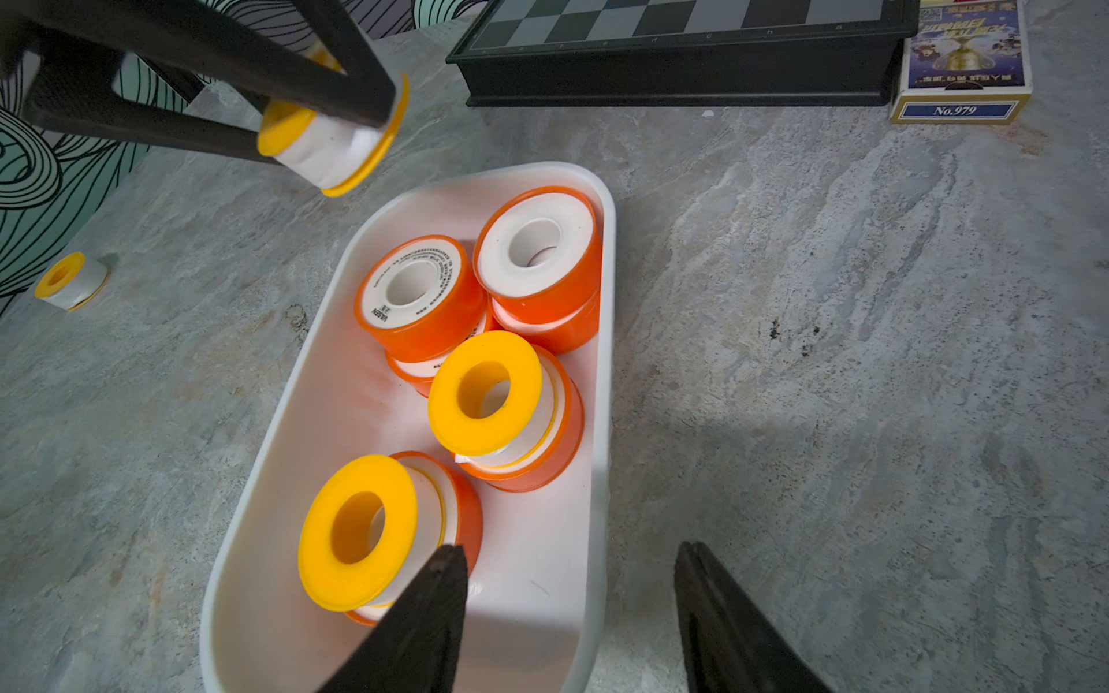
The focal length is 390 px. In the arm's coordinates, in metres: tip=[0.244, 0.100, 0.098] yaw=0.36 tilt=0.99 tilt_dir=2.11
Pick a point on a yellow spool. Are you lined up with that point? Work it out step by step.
Yellow spool: pixel (327, 144)
Spot straight below the gripper: (591, 566)
Gap right in the picture: about -0.085 m
Gap up in the picture: about 0.131 m
Picture right, in the arm's axes = (cos(yaw), sin(yaw)) = (cos(0.36), sin(0.36)) = (0.936, 0.352)
Picture up, in the arm's axes = (-sin(yaw), cos(yaw)) = (-0.352, 0.936)
Move = gap right * picture right + gap up * picture up = -0.085 * (0.936, 0.352) + 0.131 * (-0.352, 0.936) = (-0.126, 0.093) m
Goal = tip + move = (0.244, 0.100) + (-0.126, 0.093) = (0.118, 0.193) m
Length of the move = sqrt((-0.126)^2 + 0.093^2) = 0.157 m
Lined up (within 0.02 m)? 0.157 >= 0.02, so no
